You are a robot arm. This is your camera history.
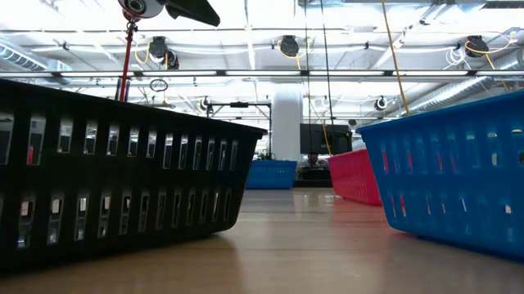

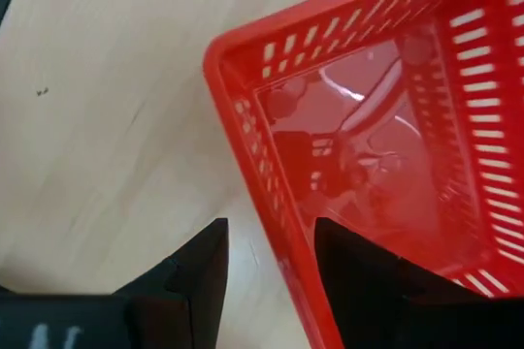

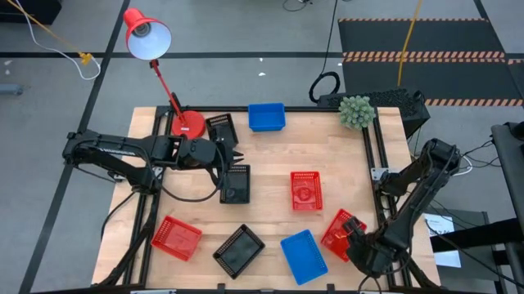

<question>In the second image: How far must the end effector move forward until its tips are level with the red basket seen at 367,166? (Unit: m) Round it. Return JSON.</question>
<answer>{"result_m": 0.04}</answer>
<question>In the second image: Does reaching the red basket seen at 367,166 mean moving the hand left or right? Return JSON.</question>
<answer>{"result": "right"}</answer>
